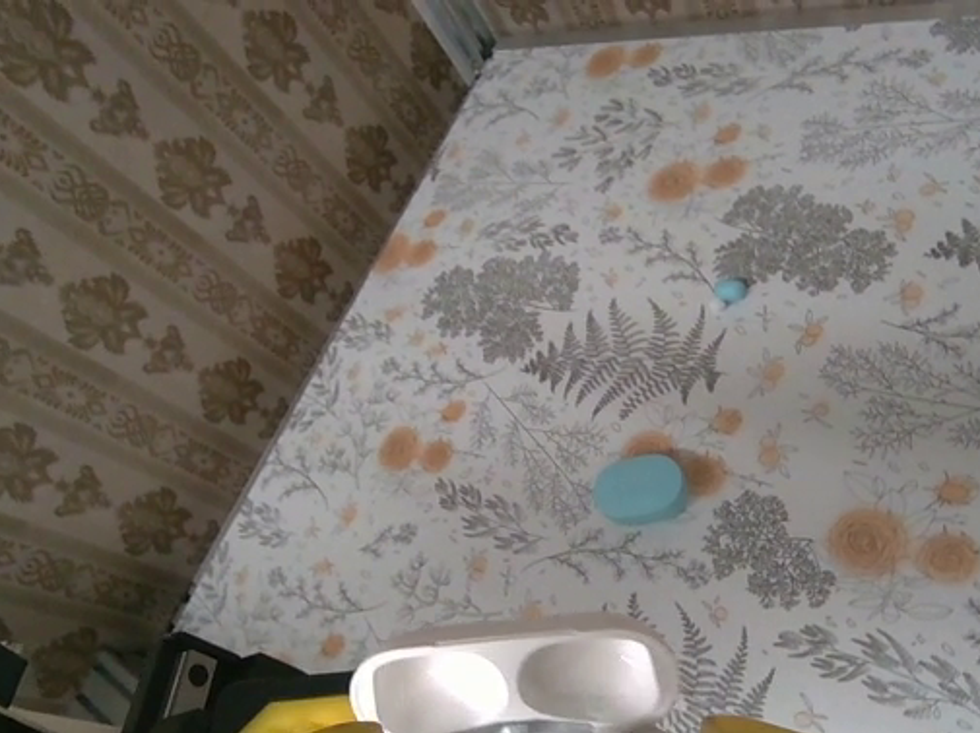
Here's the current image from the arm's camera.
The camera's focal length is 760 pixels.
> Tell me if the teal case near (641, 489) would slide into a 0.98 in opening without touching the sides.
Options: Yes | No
No
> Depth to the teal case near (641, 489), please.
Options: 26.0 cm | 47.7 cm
47.7 cm
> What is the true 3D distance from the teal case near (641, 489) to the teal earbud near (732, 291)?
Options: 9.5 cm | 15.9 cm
15.9 cm
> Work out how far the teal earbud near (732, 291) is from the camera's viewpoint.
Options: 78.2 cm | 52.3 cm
52.3 cm
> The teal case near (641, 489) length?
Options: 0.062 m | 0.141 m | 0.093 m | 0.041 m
0.062 m
